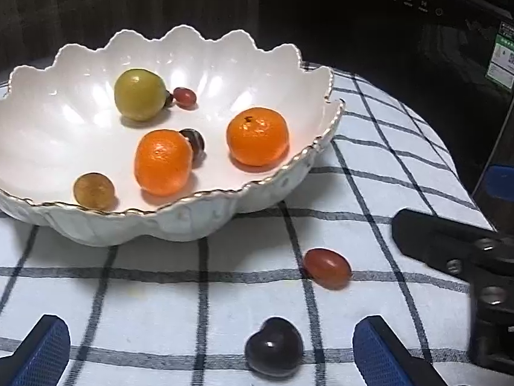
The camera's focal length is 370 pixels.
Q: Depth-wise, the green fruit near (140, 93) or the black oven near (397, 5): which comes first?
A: It's the green fruit.
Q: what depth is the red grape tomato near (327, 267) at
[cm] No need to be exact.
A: Maybe 20 centimeters.
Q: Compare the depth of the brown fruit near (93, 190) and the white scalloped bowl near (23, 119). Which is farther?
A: The white scalloped bowl is further.
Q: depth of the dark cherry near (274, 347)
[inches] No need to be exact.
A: About 6 inches from the camera.
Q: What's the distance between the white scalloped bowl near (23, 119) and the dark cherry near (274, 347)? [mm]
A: Close to 271 millimeters.
